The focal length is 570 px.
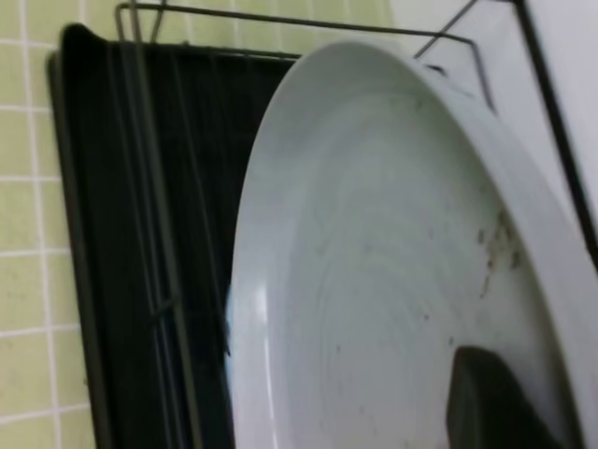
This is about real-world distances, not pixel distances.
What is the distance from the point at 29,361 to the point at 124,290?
0.07 metres

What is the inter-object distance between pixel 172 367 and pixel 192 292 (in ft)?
0.18

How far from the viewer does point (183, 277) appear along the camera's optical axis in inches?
15.93

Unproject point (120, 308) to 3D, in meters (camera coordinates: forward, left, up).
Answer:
(0.380, 0.112, -0.045)

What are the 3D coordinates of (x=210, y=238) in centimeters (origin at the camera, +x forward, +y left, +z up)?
(42.4, 5.8, 0.2)

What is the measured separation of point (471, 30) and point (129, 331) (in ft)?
1.28

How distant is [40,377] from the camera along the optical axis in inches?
13.90

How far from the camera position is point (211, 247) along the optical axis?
42.2 centimetres

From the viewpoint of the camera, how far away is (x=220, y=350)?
0.40 meters

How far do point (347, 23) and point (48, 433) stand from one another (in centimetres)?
42.6

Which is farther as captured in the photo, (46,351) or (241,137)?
(241,137)

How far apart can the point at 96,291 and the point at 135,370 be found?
0.06 metres

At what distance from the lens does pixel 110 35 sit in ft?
1.42

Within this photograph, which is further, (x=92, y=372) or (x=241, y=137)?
(x=241, y=137)

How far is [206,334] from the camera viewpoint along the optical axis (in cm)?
40.1

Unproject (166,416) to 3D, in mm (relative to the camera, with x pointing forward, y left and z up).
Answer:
(374, 80, -115)

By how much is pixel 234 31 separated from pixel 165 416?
1.032 ft

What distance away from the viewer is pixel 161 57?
44.6 centimetres

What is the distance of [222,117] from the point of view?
1.501 feet

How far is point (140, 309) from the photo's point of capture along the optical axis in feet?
1.26

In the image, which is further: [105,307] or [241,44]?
[241,44]
